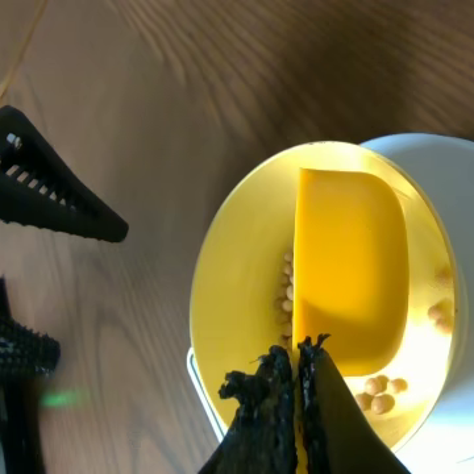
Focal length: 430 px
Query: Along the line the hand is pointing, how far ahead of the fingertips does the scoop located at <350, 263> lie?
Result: 30 mm
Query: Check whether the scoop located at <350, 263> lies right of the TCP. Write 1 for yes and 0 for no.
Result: 1
